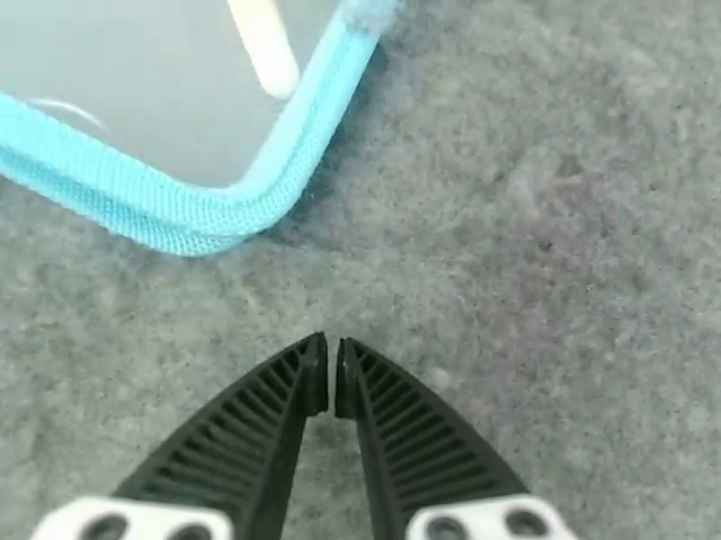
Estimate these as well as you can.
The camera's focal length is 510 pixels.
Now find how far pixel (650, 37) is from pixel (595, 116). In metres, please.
0.035
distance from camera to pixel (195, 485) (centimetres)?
8.0
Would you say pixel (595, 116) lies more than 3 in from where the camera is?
yep
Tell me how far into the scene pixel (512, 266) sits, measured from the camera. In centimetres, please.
14.8
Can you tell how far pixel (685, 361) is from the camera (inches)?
6.0
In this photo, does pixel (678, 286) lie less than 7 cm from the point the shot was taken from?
nope
